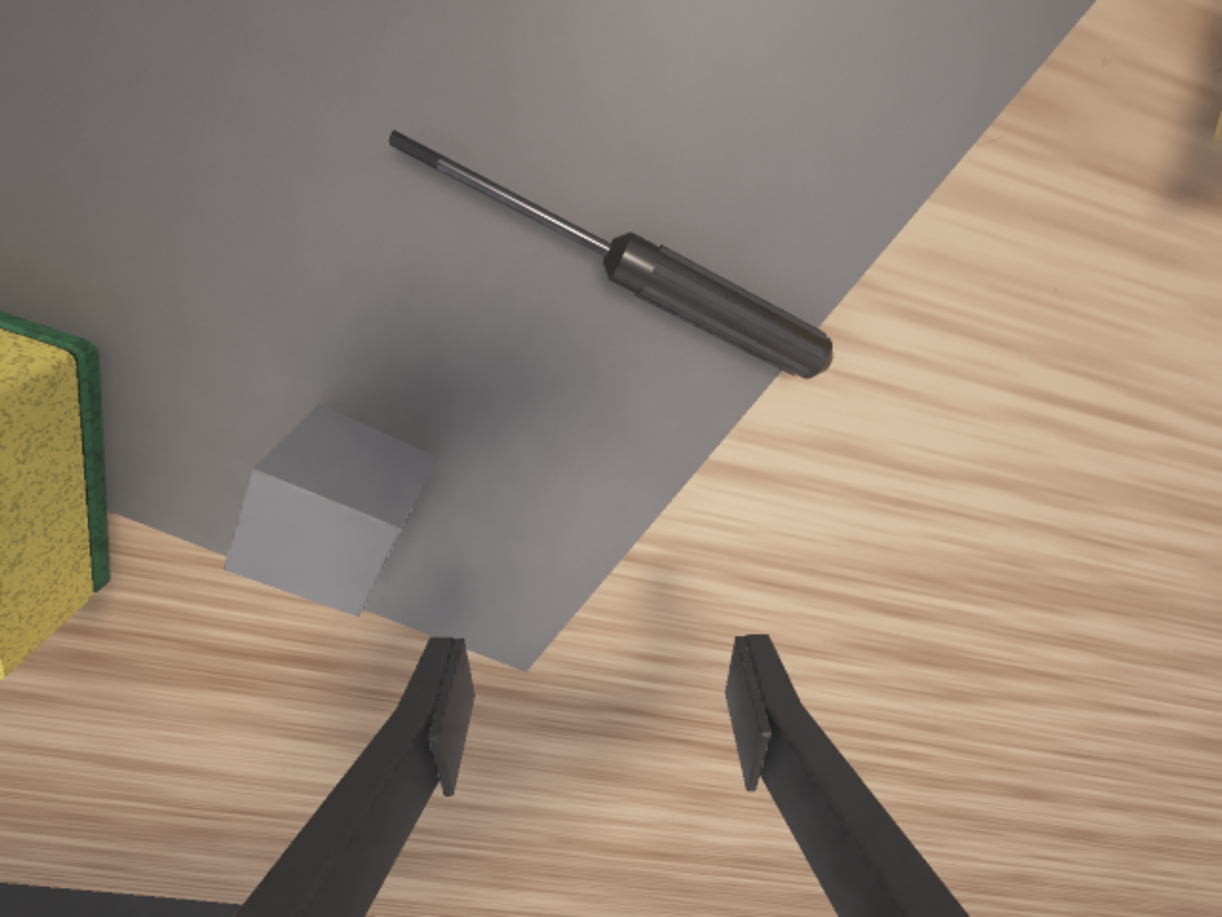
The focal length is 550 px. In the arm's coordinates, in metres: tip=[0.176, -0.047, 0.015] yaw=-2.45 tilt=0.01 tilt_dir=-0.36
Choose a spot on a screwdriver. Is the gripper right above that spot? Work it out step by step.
Screwdriver: at (669, 281)
Spot straight below the gripper: (600, 517)
Offset right in the picture ≈ 0.014 m
Offset up in the picture ≈ 0.074 m
Picture right, in the arm's axes = (cos(yaw), sin(yaw)) = (cos(-2.45), sin(-2.45)) = (-0.770, -0.638)
Picture up, in the arm's axes = (-sin(yaw), cos(yaw)) = (0.638, -0.770)
Move = offset right × picture right + offset up × picture up = 0.014 × (-0.770, -0.638) + 0.074 × (0.638, -0.770) = (0.036, -0.066) m
New position = tip + move = (0.176, -0.047) + (0.036, -0.066) = (0.212, -0.113) m
Length of the move = √(0.036² + (-0.066)²) = 0.075 m
Lined up (within 0.02 m)? 0.075 ≥ 0.02, so no
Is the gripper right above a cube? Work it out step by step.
Cube: at (327, 511)
Spot straight below the gripper: (600, 517)
Offset right in the picture ≈ -0.062 m
Offset up in the picture ≈ 0.028 m
Picture right, in the arm's axes = (cos(yaw), sin(yaw)) = (cos(-2.45), sin(-2.45)) = (-0.770, -0.638)
Picture up, in the arm's axes = (-sin(yaw), cos(yaw)) = (0.638, -0.770)
Move = offset right × picture right + offset up × picture up = -0.062 × (-0.770, -0.638) + 0.028 × (0.638, -0.770) = (0.066, 0.018) m
New position = tip + move = (0.176, -0.047) + (0.066, 0.018) = (0.242, -0.029) m
Length of the move = √(0.066² + 0.018²) = 0.068 m
Lined up (within 0.02 m)? 0.068 ≥ 0.02, so no
